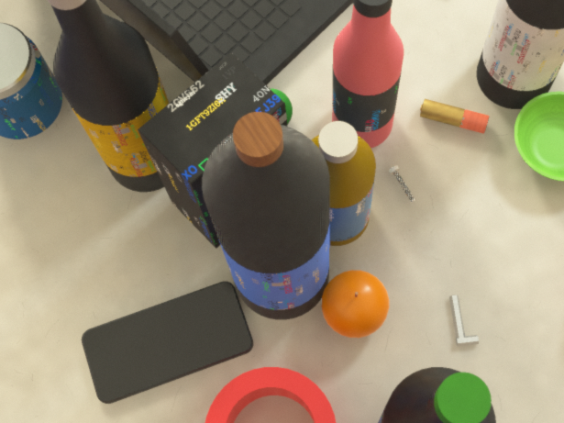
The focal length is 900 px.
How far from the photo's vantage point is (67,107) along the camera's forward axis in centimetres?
90.9

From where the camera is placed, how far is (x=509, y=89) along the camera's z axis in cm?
85.3

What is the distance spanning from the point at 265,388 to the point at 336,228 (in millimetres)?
152

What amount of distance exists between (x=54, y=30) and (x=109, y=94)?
0.284 meters

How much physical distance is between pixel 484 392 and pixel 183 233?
0.421 metres

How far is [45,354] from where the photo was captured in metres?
0.826

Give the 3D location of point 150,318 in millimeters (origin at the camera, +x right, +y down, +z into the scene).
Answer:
(-119, 97, 824)

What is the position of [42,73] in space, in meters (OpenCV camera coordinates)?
(-0.220, -0.127, 0.843)

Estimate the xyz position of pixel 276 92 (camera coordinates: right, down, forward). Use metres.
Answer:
(-0.005, -0.113, 0.862)

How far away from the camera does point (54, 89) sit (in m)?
0.880

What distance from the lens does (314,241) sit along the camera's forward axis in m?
0.652

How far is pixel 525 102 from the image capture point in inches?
34.33

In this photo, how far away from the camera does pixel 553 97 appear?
861 mm

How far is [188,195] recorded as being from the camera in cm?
75.0

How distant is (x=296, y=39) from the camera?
0.910m

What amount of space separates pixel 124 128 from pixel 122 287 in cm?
17.3
